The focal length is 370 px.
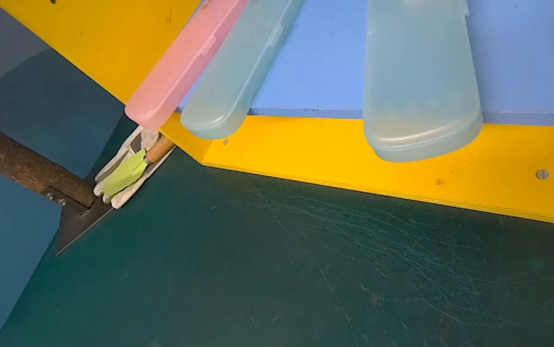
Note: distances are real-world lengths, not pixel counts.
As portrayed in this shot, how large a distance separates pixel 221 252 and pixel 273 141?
157 millimetres

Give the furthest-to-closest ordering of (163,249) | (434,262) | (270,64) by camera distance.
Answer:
1. (163,249)
2. (270,64)
3. (434,262)

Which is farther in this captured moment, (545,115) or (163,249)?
(163,249)

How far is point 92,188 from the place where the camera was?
0.733m

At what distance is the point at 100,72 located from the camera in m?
0.479

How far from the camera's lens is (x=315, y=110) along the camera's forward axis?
12.33 inches

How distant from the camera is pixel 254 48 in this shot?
1.232ft

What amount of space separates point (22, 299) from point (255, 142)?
506mm

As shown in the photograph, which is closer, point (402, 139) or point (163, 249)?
point (402, 139)

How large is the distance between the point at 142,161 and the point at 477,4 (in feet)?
1.914

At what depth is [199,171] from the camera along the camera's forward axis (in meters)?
0.610

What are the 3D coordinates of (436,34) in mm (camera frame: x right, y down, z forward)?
(115, -93, 251)

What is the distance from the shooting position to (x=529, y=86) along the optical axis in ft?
0.686

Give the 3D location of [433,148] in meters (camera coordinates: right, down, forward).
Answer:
(0.098, -0.015, 0.220)

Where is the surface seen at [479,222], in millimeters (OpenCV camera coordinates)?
(191, 42, 327)

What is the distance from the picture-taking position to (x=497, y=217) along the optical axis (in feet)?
1.051

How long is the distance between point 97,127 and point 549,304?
0.838 meters

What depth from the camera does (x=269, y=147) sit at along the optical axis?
532 mm

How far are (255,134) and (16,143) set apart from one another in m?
0.364

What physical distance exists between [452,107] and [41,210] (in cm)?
77.5

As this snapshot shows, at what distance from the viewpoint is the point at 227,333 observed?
0.425 meters

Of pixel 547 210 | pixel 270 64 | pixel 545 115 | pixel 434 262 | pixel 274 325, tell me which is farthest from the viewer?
pixel 274 325

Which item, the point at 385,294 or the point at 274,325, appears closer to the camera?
the point at 385,294
